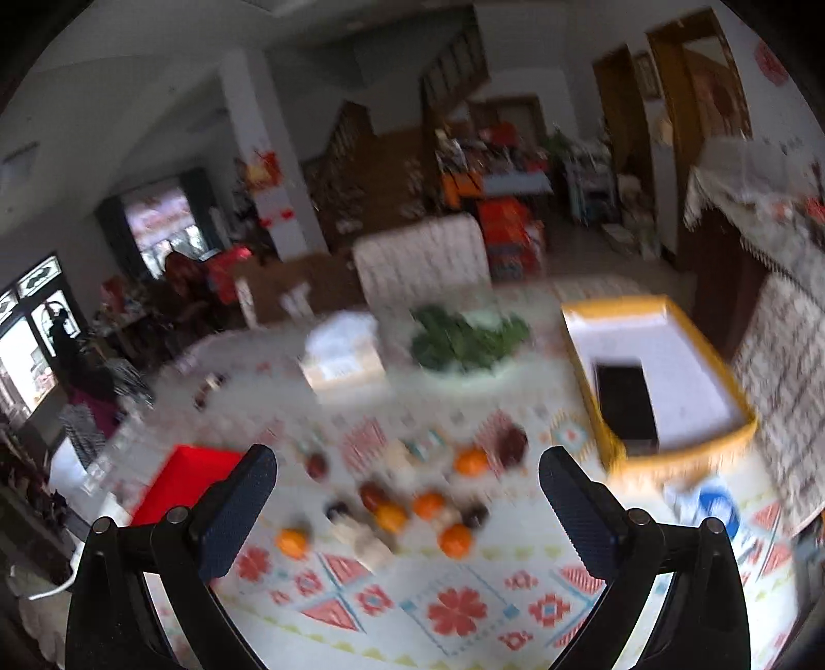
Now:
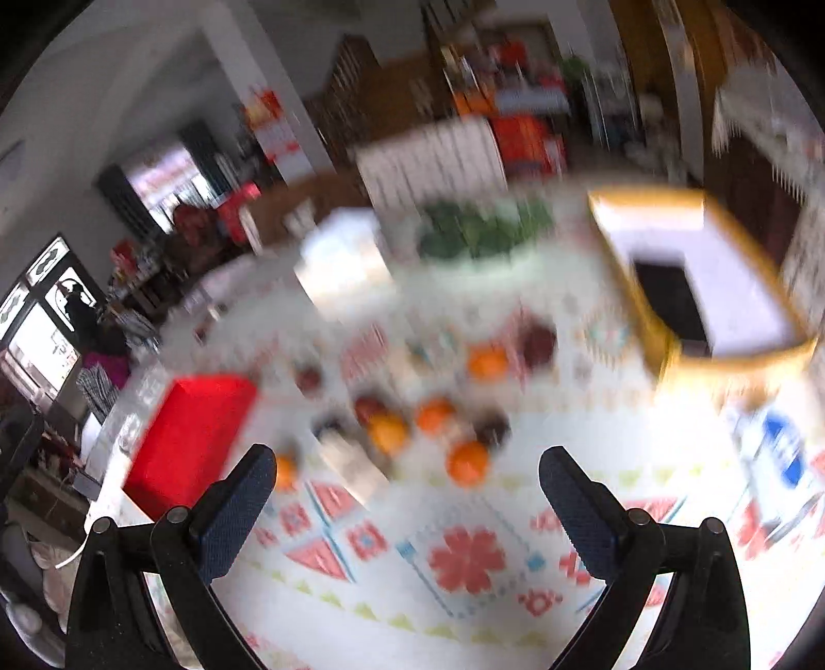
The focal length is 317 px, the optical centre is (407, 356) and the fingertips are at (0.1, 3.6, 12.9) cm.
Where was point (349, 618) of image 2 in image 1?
[360, 659]
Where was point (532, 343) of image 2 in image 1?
[507, 445]
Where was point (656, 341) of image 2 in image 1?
[607, 444]
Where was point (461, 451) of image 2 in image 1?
[450, 531]
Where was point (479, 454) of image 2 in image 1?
[464, 534]
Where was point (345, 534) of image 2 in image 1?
[355, 595]
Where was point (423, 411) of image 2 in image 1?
[417, 499]
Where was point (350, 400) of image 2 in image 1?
[355, 486]
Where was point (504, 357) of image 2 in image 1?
[484, 457]
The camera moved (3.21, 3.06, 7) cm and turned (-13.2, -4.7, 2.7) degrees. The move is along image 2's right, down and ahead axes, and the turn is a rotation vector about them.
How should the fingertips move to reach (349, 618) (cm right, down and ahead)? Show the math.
Same point in image 1: (360, 659)
Lens distortion: too large to triangulate
Estimated depth ≈ 18.0 cm
Right of the camera ≈ -4.5 cm
Down from the camera ≈ 20.3 cm
Offset = (right, down, depth) - fingertips = (-4.5, 20.3, 18.0) - (0.1, 3.6, 12.9) = (-4.6, 16.7, 5.1) cm
Between the fingers? no
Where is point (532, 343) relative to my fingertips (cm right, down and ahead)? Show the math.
Same point in image 1: (507, 445)
Lens distortion: too large to triangulate
Estimated depth ≈ 26.5 cm
Right of the camera ≈ 11.1 cm
Down from the camera ≈ -1.1 cm
Offset = (right, down, depth) - fingertips = (11.1, -1.1, 26.5) - (0.1, 3.6, 12.9) = (11.0, -4.7, 13.6) cm
Between the fingers? no
